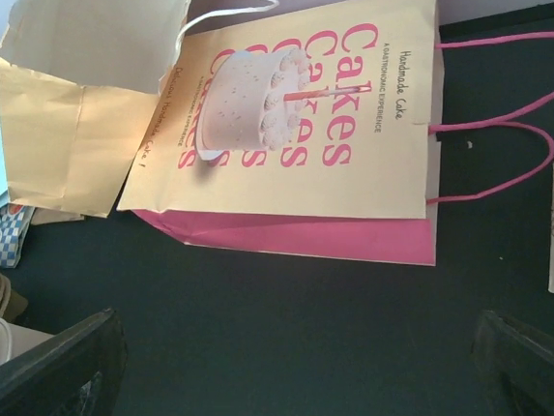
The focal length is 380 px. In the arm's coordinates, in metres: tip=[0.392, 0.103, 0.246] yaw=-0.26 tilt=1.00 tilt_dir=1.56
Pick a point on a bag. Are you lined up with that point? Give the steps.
Bag: at (362, 213)
Spot straight below the gripper: (410, 381)
Gap right in the picture ≈ -0.005 m
Gap up in the picture ≈ 0.096 m
Picture right, in the arm's axes = (cos(yaw), sin(yaw)) = (cos(-0.26), sin(-0.26)) = (0.966, -0.257)
Picture up, in the arm's axes = (-sin(yaw), cos(yaw)) = (0.257, 0.966)
Move = gap right × picture right + gap up × picture up = -0.005 × (0.966, -0.257) + 0.096 × (0.257, 0.966) = (0.020, 0.094) m
Goal = tip + move = (0.392, 0.103) + (0.020, 0.094) = (0.412, 0.197) m
Length of the move = √(0.020² + 0.094²) = 0.096 m
Lined up (within 0.02 m)? 0.096 ≥ 0.02, so no
